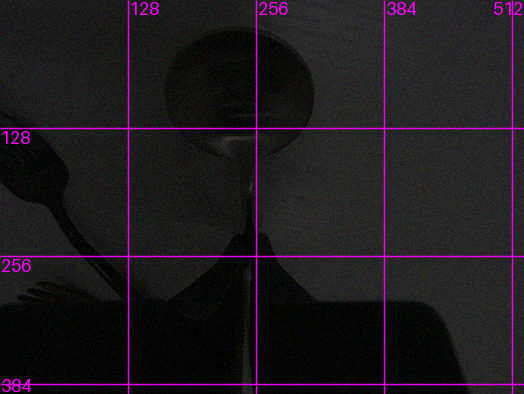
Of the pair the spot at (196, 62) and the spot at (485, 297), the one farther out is the spot at (485, 297).
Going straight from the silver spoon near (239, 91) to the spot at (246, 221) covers 2 inches.
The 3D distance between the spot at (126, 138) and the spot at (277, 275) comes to 3 inches.
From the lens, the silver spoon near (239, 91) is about 4 inches away.
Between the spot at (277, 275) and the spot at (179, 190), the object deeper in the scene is the spot at (179, 190).
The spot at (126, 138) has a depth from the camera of 5 inches.
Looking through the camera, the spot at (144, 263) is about 6 inches away.
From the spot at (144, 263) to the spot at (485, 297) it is 8 inches.
